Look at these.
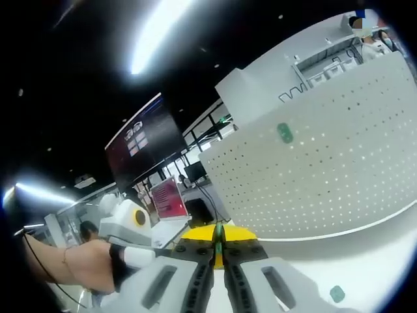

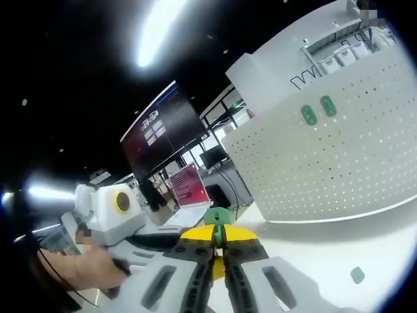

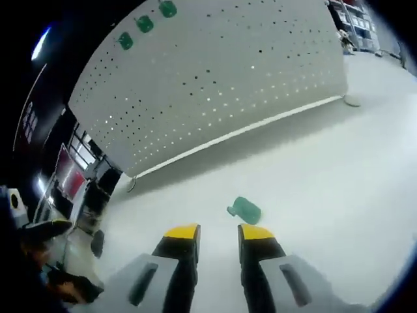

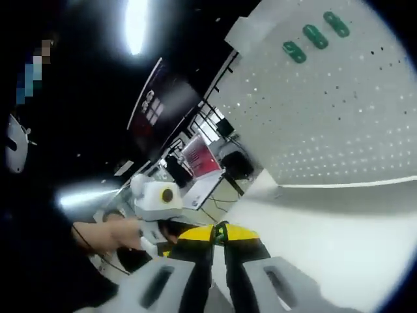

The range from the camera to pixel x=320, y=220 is 22.6 centimetres.
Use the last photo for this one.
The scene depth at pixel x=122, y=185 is 489.4 centimetres.
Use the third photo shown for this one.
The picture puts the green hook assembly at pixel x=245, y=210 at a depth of 16.3 centimetres.
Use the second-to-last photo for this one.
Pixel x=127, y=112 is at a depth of 25.5 centimetres.
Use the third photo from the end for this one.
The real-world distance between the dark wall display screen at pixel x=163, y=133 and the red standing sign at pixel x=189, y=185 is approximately 33.9 centimetres.
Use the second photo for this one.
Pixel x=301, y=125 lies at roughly 26.2 centimetres from the camera.
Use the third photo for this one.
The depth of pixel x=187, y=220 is 20.5 centimetres.
